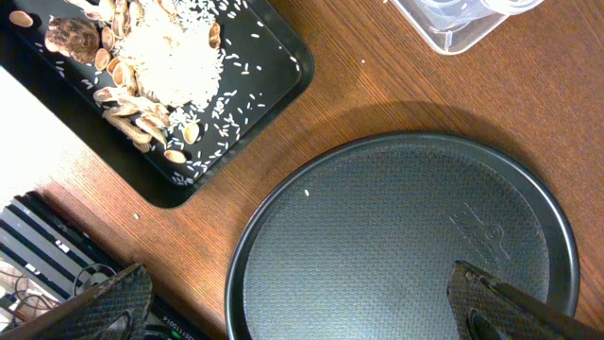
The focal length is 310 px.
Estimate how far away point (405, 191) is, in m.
0.31
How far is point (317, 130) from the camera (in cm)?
29.8
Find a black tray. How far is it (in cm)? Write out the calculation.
Position in the image: (410, 202)
Edges: (240, 237), (570, 235)
Size in pixels = √((570 − 240)² + (237 − 235)²) = 330 px
Actual size ≈ 33.6 cm
Distance from the camera = focal length × actual size / size in pixels = 310 × 33.6 / 330 = 31.6 cm
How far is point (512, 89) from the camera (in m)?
0.29
